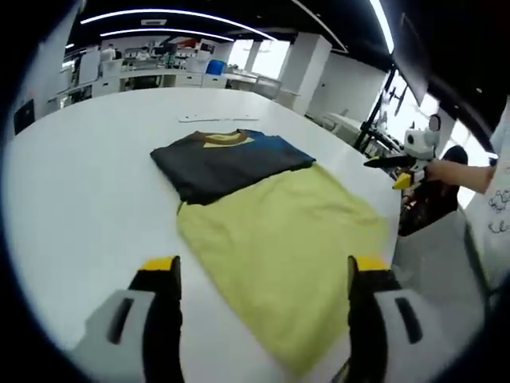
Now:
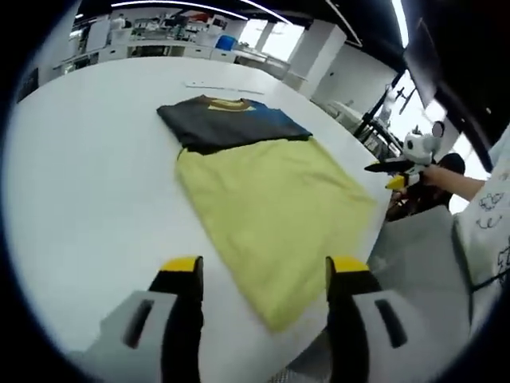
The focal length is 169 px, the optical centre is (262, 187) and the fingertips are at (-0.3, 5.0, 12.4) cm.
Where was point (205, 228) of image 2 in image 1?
[217, 287]
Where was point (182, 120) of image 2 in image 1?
[179, 165]
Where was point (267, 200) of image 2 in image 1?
[278, 247]
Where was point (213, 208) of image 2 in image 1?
[223, 265]
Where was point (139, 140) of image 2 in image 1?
[135, 192]
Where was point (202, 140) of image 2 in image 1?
[201, 190]
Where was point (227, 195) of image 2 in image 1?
[235, 248]
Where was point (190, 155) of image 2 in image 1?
[190, 209]
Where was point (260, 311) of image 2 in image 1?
[283, 359]
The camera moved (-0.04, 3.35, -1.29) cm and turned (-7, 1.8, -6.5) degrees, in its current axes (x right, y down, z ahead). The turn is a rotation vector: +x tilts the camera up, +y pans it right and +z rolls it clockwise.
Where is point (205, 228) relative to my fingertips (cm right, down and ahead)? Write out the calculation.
In image 1: (217, 287)
Lens distortion: too large to triangulate
Depth ≈ 16.1 cm
Right of the camera ≈ -5.7 cm
Down from the camera ≈ 4.2 cm
From the fingertips = (right, down, depth) − fingertips = (-5.7, 4.2, 16.1) − (-0.3, 5.0, 12.4) = (-5.4, -0.8, 3.7) cm
Between the fingers? no
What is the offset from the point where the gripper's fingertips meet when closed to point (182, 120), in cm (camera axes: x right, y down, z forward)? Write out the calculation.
In image 1: (179, 165)
Lens distortion: too large to triangulate
Depth ≈ 25.2 cm
Right of the camera ≈ -13.8 cm
Down from the camera ≈ -11.7 cm
From the fingertips = (right, down, depth) − fingertips = (-13.8, -11.7, 25.2) − (-0.3, 5.0, 12.4) = (-13.5, -16.7, 12.8) cm
Between the fingers? no
